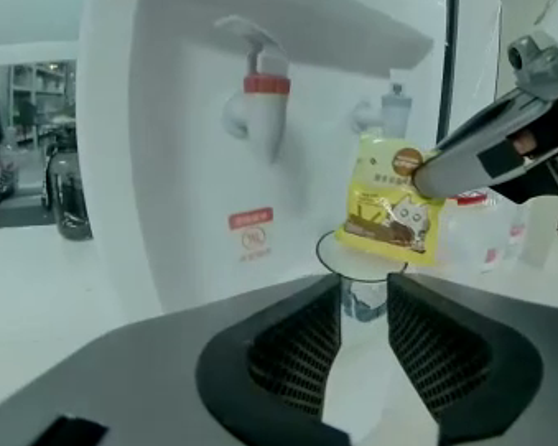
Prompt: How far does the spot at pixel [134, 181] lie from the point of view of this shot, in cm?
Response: 13.7 cm

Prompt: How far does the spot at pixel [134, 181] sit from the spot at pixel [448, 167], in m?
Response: 0.192 m

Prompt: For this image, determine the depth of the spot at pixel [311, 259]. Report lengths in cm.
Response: 25.1 cm

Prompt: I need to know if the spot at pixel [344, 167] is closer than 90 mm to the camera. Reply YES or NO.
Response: NO

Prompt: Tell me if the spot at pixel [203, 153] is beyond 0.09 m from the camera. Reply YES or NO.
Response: YES

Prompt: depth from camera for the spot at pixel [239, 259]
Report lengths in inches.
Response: 8.4 in

